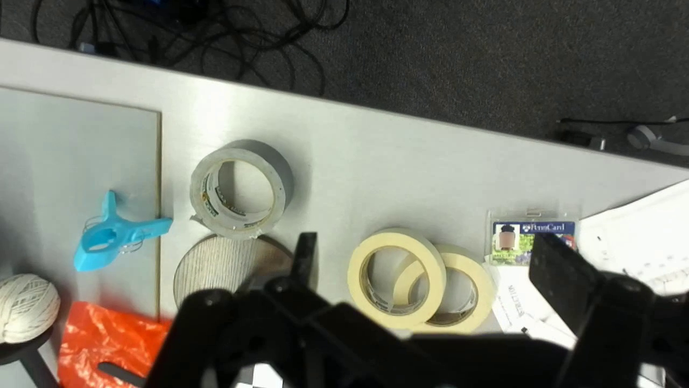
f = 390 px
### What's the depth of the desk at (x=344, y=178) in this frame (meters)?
Around 0.459 meters

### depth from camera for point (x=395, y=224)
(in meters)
Around 0.471 meters

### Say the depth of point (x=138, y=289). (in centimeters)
Around 51.9 centimeters

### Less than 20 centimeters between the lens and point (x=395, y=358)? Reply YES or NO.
YES

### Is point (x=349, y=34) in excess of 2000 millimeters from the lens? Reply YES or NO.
NO

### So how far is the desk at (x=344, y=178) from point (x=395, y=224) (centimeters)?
Around 8.3 centimeters

